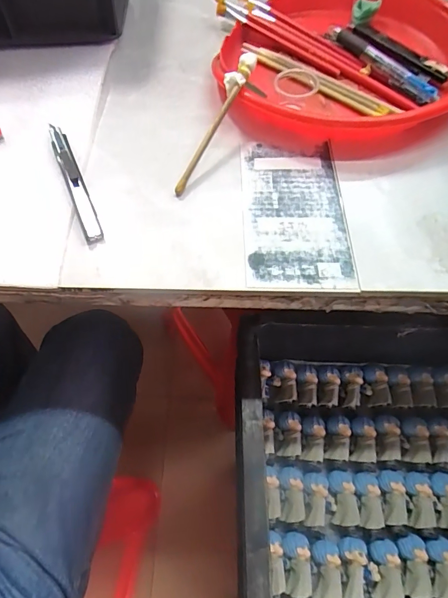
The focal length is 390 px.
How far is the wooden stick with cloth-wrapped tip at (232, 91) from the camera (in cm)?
33.7
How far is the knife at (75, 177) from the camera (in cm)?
33.6
